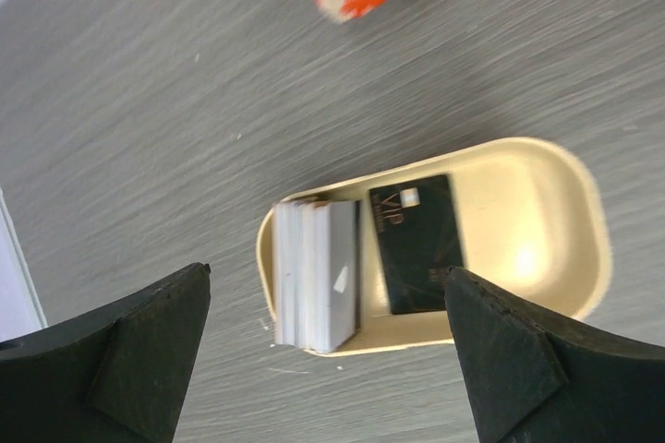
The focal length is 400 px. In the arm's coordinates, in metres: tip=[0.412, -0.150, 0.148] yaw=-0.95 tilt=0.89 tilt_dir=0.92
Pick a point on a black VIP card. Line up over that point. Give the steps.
Black VIP card: at (413, 211)
Spot straight below the gripper: (394, 245)
Error right in the image ≈ 0.013 m
Error up in the image ≈ 0.021 m
Image right, in the arm's axes = (cos(yaw), sin(yaw)) = (cos(-0.95), sin(-0.95)) = (0.582, -0.813)
Image up, in the arm's axes = (-sin(yaw), cos(yaw)) = (0.813, 0.582)
Move = error right × image right + error up × image up = 0.013 × (0.582, -0.813) + 0.021 × (0.813, 0.582) = (0.025, 0.002) m
Target = tip + move = (0.412, -0.150) + (0.025, 0.002) = (0.437, -0.148) m
Length of the move = √(0.025² + 0.002²) = 0.025 m
Already lined up (within 0.02 m)? 0.025 ≥ 0.02, so no
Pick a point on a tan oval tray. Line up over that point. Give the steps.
Tan oval tray: at (533, 233)
Spot straight below the gripper: (394, 245)
Error right in the image ≈ 0.084 m
Error up in the image ≈ 0.009 m
Image right, in the arm's axes = (cos(yaw), sin(yaw)) = (cos(-0.95), sin(-0.95)) = (0.582, -0.813)
Image up, in the arm's axes = (-sin(yaw), cos(yaw)) = (0.813, 0.582)
Move = error right × image right + error up × image up = 0.084 × (0.582, -0.813) + 0.009 × (0.813, 0.582) = (0.056, -0.063) m
Target = tip + move = (0.412, -0.150) + (0.056, -0.063) = (0.468, -0.213) m
Length of the move = √(0.056² + (-0.063)²) = 0.084 m
Already lined up (within 0.02 m)? 0.084 ≥ 0.02, so no
